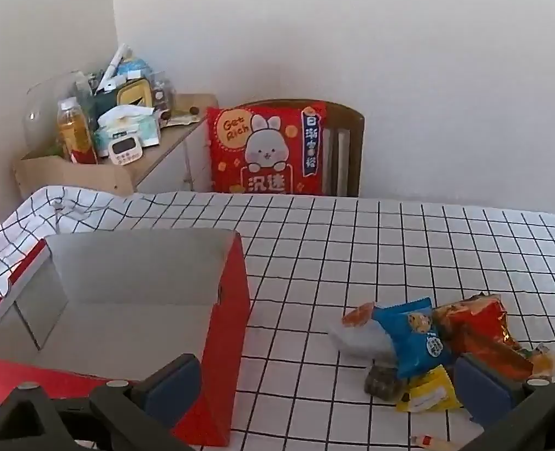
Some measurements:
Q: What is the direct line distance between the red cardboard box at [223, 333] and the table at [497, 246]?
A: 44.0 cm.
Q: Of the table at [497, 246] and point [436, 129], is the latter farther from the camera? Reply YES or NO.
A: YES.
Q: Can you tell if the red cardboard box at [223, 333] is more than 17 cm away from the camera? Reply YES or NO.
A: YES.
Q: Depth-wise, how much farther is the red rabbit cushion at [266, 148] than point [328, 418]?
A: 82.0 cm.
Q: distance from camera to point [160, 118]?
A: 115.6 cm.
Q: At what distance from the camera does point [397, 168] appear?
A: 129.8 cm.
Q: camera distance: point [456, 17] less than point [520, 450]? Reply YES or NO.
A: NO.
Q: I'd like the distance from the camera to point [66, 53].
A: 96.3 cm.
